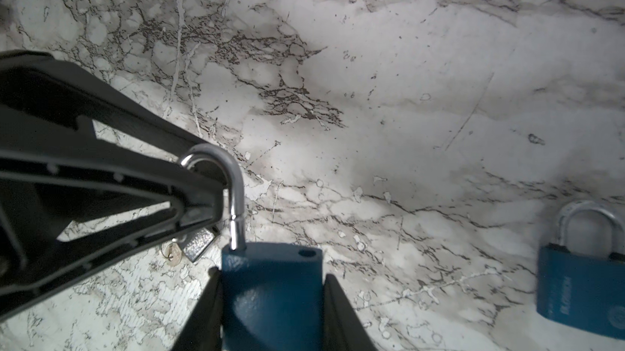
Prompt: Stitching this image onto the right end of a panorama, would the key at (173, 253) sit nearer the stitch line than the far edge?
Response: yes

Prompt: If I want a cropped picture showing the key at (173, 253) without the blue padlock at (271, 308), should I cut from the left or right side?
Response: right

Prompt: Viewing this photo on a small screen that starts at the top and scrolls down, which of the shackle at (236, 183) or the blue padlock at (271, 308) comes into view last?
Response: the blue padlock

